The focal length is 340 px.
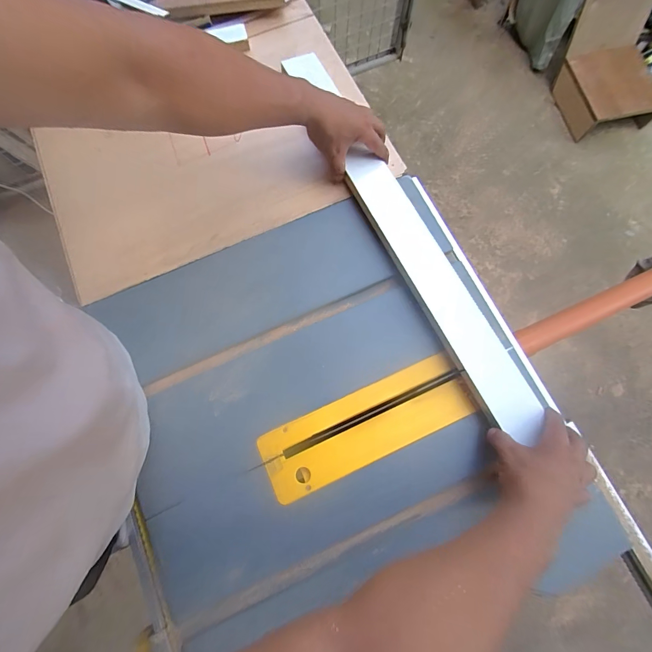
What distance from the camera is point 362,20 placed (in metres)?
1.425

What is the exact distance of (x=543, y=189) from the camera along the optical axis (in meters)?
1.526

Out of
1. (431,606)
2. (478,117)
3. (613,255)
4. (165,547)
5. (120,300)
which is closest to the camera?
(431,606)

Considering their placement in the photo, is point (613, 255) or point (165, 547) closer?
point (165, 547)

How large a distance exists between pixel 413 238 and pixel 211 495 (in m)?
0.462

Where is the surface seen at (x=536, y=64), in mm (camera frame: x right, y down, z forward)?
(1037, -1286, 1683)

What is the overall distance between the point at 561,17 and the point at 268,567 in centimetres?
223.5

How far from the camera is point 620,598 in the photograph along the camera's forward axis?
119.5 centimetres

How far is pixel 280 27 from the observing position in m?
0.677

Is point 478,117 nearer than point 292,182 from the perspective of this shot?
No

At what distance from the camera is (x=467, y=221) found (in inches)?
60.44

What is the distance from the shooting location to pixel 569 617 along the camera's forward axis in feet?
3.980

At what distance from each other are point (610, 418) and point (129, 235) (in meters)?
1.713

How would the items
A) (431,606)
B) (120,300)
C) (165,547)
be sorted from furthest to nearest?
(120,300) → (165,547) → (431,606)

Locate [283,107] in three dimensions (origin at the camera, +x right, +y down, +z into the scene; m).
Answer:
(-0.054, -0.275, 0.431)

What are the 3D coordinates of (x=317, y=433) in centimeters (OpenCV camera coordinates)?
(-1.3, 15.1, 47.8)

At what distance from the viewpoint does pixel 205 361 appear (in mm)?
511

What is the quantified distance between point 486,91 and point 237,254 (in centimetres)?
181.4

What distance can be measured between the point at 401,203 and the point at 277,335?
0.281 metres

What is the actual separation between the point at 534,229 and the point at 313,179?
1.326m

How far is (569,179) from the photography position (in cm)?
154.8

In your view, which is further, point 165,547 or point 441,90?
point 441,90

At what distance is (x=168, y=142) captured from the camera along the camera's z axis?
593 mm
